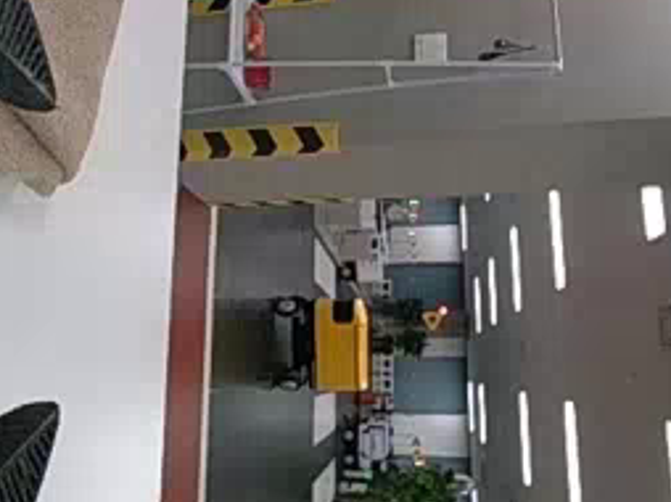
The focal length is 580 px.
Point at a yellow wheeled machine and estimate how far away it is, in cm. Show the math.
Location: (320, 328)
Endpoints: (319, 299), (319, 389)
Size in pixels = 389 − 299 = 90 px
Actual size ≈ 70.0 cm
Depth = focal length × actual size ÷ size in pixels = 580 × 70.0 ÷ 90 = 451.1 cm
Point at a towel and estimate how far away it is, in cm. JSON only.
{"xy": [27, 143], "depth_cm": 32.2}
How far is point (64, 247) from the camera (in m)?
0.412
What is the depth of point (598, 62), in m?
2.069
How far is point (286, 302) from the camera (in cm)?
467.0
